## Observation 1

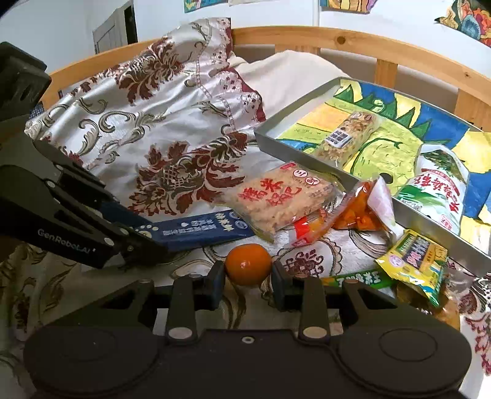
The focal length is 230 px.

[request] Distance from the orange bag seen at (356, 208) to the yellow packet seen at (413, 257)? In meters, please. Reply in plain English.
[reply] The orange bag seen at (356, 208) lies at a distance from the yellow packet seen at (413, 257) of about 0.070 meters.
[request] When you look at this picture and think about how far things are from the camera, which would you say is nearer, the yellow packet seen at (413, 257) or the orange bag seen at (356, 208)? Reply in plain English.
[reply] Depth-wise, of the yellow packet seen at (413, 257) and the orange bag seen at (356, 208), the nearer is the yellow packet.
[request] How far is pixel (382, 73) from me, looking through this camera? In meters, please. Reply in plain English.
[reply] The distance from the camera to pixel (382, 73) is 0.354 meters.
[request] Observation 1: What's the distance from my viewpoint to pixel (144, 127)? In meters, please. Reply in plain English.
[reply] Looking through the camera, pixel (144, 127) is about 0.305 meters away.
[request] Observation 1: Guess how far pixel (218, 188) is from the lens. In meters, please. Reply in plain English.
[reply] Pixel (218, 188) sits 0.270 meters from the camera.
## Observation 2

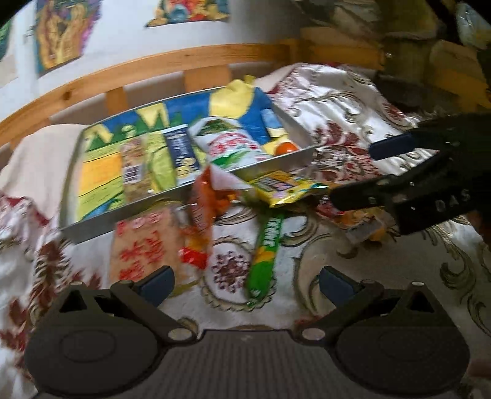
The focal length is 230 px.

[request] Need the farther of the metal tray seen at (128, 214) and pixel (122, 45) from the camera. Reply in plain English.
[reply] Out of the metal tray seen at (128, 214) and pixel (122, 45), the one further from the camera is pixel (122, 45).
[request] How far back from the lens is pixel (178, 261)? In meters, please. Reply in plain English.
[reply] Pixel (178, 261) has a depth from the camera of 0.177 meters.
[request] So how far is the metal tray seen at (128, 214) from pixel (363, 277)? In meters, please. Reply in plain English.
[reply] The actual distance between the metal tray seen at (128, 214) and pixel (363, 277) is close to 0.237 meters.
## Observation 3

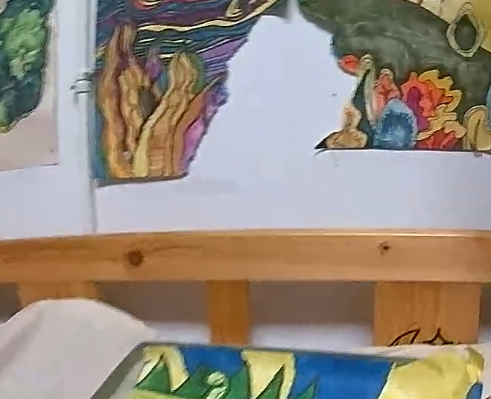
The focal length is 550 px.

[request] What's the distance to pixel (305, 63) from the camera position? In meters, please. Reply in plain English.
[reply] Measured from the camera, pixel (305, 63) is 0.651 meters away.
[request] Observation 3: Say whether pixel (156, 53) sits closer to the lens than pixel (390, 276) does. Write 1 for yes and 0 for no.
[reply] 0
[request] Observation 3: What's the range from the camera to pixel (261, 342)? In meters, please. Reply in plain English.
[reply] The distance between the camera and pixel (261, 342) comes out to 0.633 meters.
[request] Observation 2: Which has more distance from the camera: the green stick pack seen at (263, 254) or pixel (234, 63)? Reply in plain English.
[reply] Comparing how far pixel (234, 63) and the green stick pack seen at (263, 254) are from the camera, the farther is pixel (234, 63).
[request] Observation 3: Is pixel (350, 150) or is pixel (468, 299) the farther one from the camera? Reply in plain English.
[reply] Comparing pixel (468, 299) and pixel (350, 150), the more distant object is pixel (350, 150).
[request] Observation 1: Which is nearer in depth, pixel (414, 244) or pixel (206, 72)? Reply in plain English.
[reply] Between pixel (414, 244) and pixel (206, 72), the one that comes first in depth is pixel (414, 244).
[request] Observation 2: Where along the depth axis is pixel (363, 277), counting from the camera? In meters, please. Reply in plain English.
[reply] The scene depth at pixel (363, 277) is 0.145 meters.
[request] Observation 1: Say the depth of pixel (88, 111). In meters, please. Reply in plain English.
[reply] The depth of pixel (88, 111) is 0.307 meters.
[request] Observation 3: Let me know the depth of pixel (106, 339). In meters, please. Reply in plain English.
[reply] Measured from the camera, pixel (106, 339) is 0.595 meters away.
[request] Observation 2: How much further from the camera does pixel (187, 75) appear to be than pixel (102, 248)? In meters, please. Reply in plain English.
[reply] Subtracting the depth of pixel (102, 248) from that of pixel (187, 75) gives 0.229 meters.
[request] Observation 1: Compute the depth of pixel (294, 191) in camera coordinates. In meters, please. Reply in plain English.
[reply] The distance between the camera and pixel (294, 191) comes out to 0.223 meters.
